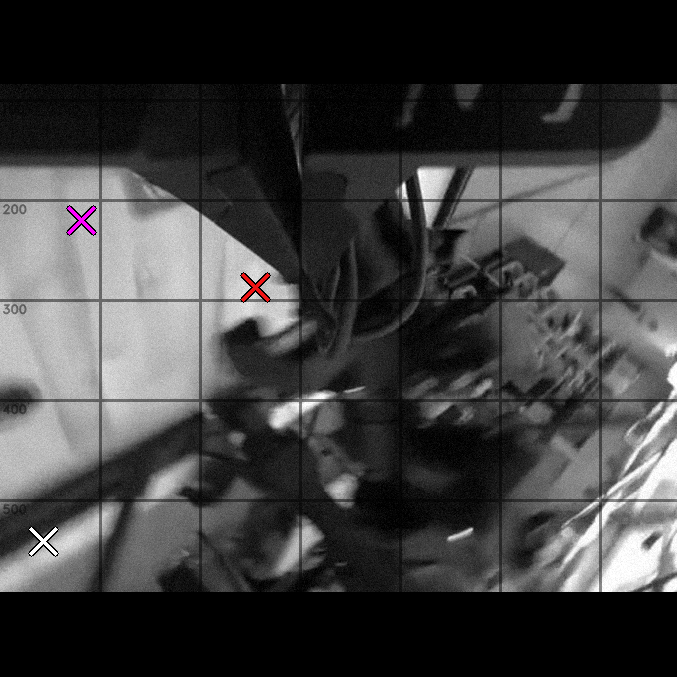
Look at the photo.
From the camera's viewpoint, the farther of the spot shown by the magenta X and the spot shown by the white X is the spot shown by the white X.
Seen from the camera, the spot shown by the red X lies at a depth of 528 mm.
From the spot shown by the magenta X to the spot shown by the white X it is 409 mm.
